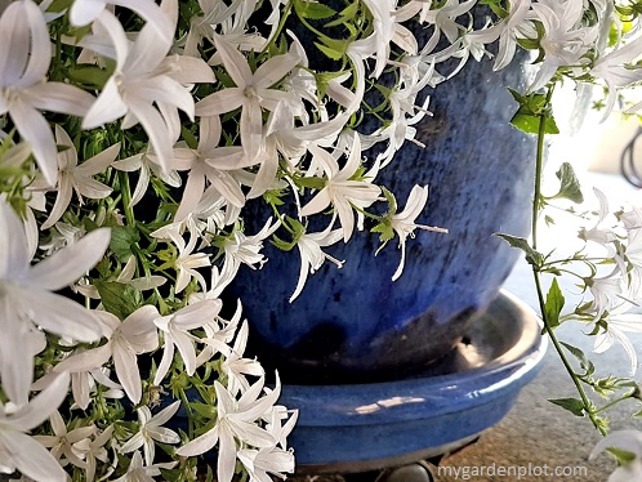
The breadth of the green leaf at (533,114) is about 1.6cm.
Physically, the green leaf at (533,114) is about 2.5cm in length.
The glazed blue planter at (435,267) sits 57.9cm from the camera.
